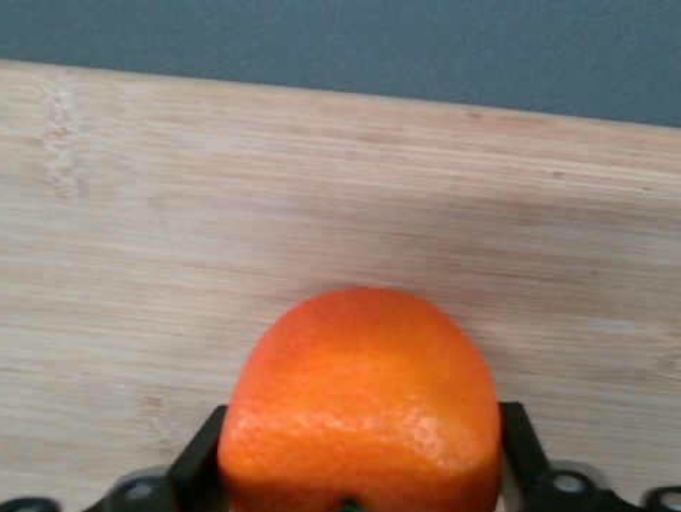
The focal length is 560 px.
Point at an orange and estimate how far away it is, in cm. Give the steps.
Location: (360, 441)
Opposite edges: (222, 433), (499, 433)
Apparent span = 499 − 222 = 277 px
True span ≈ 6.1 cm
Distance from the camera = focal length × true span / apparent span = 560 × 6.1 / 277 = 12.3 cm
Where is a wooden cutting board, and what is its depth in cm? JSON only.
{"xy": [655, 286], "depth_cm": 15.6}
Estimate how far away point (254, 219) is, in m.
0.156
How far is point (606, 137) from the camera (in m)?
0.148
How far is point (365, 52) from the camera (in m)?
0.154
